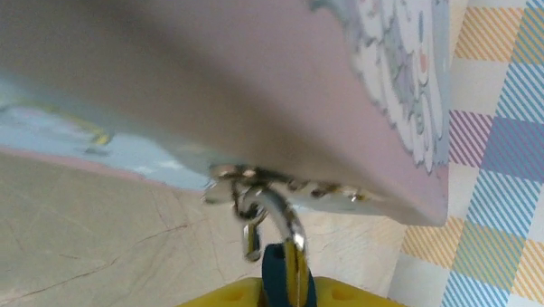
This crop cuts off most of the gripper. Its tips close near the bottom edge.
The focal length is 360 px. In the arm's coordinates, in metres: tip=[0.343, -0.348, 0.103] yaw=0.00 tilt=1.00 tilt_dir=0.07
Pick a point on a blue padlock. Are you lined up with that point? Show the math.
Blue padlock: pixel (288, 285)
Going straight down, the gripper lands at: (107, 212)
Offset right in the image ~ -0.010 m, ignoring height (the point only appears right of the landing spot because of the viewpoint)
Offset up in the image ~ 0.014 m, ignoring height (the point only appears below the landing spot because of the viewpoint)
Image right, in the arm's axes = (cos(yaw), sin(yaw)) = (cos(0.00), sin(0.00)) = (1.000, 0.000)
Image up, in the arm's axes = (-sin(yaw), cos(yaw)) = (0.000, 1.000)
Move = offset right * image right + offset up * image up = -0.010 * (1.000, 0.000) + 0.014 * (0.000, 1.000) = (-0.010, 0.014) m
New position = tip + move = (0.343, -0.348) + (-0.010, 0.014) = (0.333, -0.334) m
Distance to move = sqrt((-0.010)**2 + 0.014**2) = 0.017 m
Lined up (within 0.02 m)? 0.017 < 0.02, so yes
